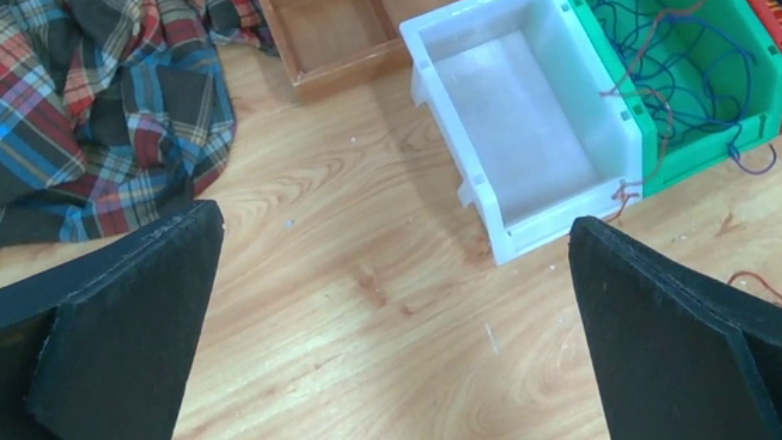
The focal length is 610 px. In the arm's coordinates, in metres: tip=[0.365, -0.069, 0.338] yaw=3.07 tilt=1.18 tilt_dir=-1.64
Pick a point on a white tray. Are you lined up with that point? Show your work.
White tray: pixel (511, 79)
Spot straight below the gripper: (400, 300)
Offset right in the image ≈ 0.089 m
Offset up in the image ≈ 0.179 m
Image right, in the arm's axes = (cos(yaw), sin(yaw)) = (cos(3.07), sin(3.07)) = (-0.997, 0.072)
Image up, in the arm's axes = (-sin(yaw), cos(yaw)) = (-0.072, -0.997)
Move = offset right × image right + offset up × image up = 0.089 × (-0.997, 0.072) + 0.179 × (-0.072, -0.997) = (-0.102, -0.172) m
New position = tip + move = (0.365, -0.069) + (-0.102, -0.172) = (0.263, -0.241) m
Distance to move = √((-0.102)² + (-0.172)²) = 0.200 m
Lined up (within 0.02 m)? 0.200 ≥ 0.02, so no
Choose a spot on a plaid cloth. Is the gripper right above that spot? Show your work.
Plaid cloth: pixel (10, 107)
Spot straight below the gripper: (400, 300)
Offset right in the image ≈ -0.278 m
Offset up in the image ≈ 0.123 m
Image right, in the arm's axes = (cos(yaw), sin(yaw)) = (cos(3.07), sin(3.07)) = (-0.997, 0.072)
Image up, in the arm's axes = (-sin(yaw), cos(yaw)) = (-0.072, -0.997)
Move = offset right × image right + offset up × image up = -0.278 × (-0.997, 0.072) + 0.123 × (-0.072, -0.997) = (0.268, -0.143) m
New position = tip + move = (0.365, -0.069) + (0.268, -0.143) = (0.633, -0.212) m
Distance to move = √(0.268² + (-0.143)²) = 0.304 m
Lined up (within 0.02 m)? 0.304 ≥ 0.02, so no
